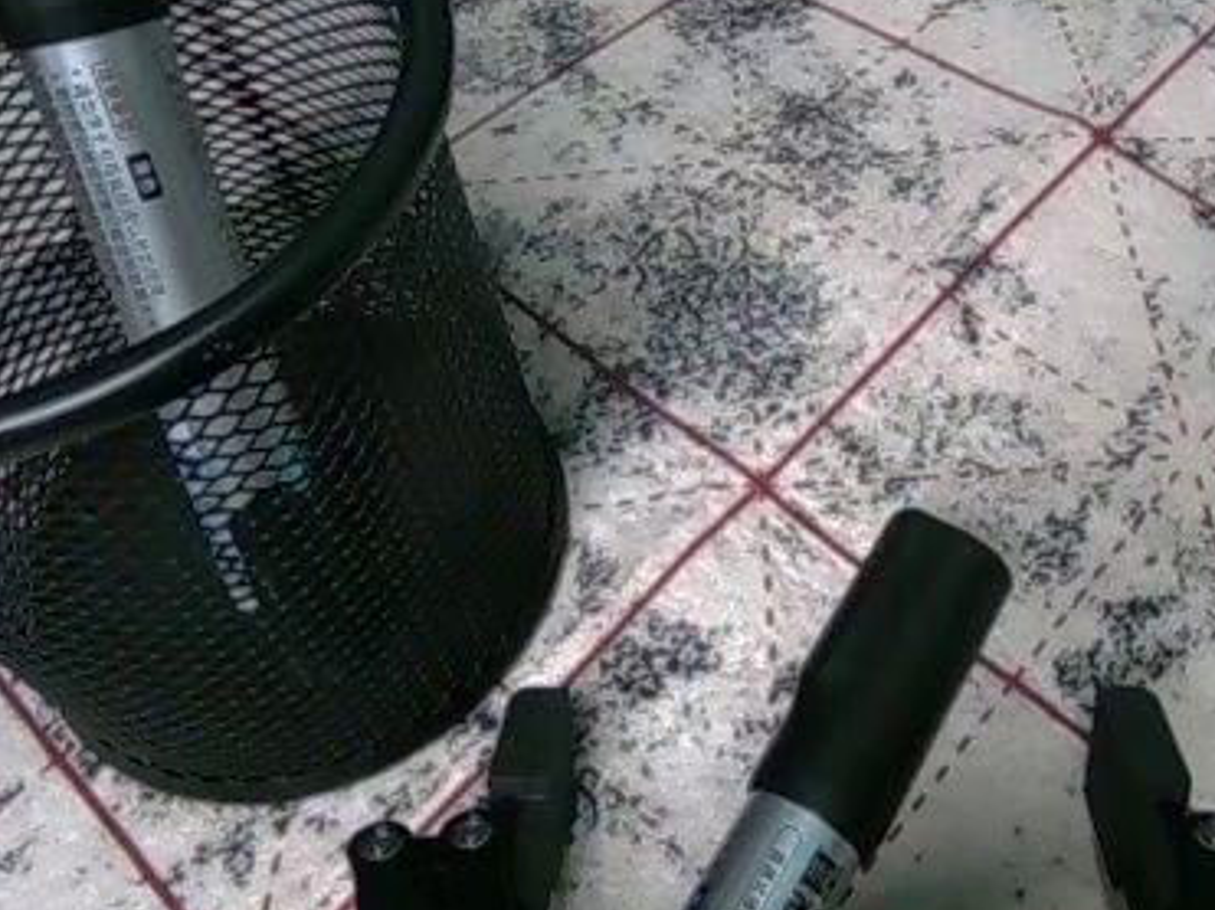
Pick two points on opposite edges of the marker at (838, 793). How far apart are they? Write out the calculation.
True size ≈ 1.9 cm
Edges: (763, 755), (891, 820)
Size in the image = sqrt((891 - 763)^2 + (820 - 755)^2) = 144 px
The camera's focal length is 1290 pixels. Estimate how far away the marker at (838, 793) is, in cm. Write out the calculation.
Depth = focal length * true size / size in the image = 1290 * 1.9 / 144 = 17.0 cm
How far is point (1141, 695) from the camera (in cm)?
17.3
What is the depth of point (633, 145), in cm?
25.7
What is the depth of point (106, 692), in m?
0.152
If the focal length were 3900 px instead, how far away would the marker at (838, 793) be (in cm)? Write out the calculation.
Depth = focal length * true size / size in the image = 3900 * 1.9 / 144 = 51.5 cm
